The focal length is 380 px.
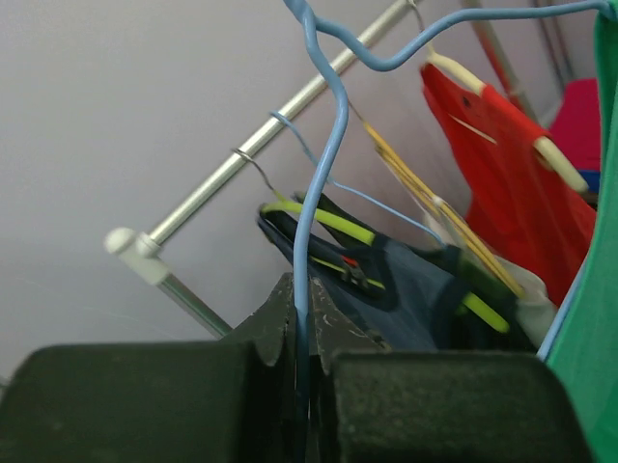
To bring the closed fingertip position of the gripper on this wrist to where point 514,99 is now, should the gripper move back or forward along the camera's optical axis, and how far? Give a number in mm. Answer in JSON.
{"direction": "forward", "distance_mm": 366}

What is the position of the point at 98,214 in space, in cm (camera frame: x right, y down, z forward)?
(-32.1, -3.1, 56.5)

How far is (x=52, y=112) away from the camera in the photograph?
20.13 inches

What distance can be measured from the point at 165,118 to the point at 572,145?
28.60 inches

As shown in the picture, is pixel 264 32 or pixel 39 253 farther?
pixel 264 32

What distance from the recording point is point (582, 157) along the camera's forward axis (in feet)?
2.207

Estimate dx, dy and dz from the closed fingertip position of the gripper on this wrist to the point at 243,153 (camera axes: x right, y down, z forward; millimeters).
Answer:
(-75, -113, 284)

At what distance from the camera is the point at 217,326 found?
42.5 cm

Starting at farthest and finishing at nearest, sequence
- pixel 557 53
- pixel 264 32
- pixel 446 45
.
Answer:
pixel 557 53 → pixel 446 45 → pixel 264 32

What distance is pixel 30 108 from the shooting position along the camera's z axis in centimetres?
50.0

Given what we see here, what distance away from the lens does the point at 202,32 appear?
1.854ft

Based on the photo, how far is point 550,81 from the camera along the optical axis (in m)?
0.886

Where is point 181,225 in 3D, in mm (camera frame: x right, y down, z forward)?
(-147, -11, 428)

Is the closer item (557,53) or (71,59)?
(71,59)

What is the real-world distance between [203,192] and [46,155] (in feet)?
0.885

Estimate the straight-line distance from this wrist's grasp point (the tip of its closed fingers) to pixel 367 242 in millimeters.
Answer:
185

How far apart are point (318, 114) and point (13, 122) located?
0.449 meters

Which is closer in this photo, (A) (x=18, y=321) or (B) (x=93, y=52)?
(B) (x=93, y=52)

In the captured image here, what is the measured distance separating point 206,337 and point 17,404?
0.709 meters

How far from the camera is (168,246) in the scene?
2.037 feet

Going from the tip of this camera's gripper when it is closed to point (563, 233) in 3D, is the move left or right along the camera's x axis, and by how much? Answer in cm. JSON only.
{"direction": "right", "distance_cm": 27.5}

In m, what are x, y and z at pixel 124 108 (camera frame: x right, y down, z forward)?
(-0.272, -0.185, 0.545)

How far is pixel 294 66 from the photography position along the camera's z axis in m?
0.633

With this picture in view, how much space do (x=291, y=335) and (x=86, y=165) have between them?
0.570 metres

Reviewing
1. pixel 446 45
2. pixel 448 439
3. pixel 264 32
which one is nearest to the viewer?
pixel 448 439

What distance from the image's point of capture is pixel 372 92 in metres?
0.702

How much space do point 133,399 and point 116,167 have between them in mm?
607
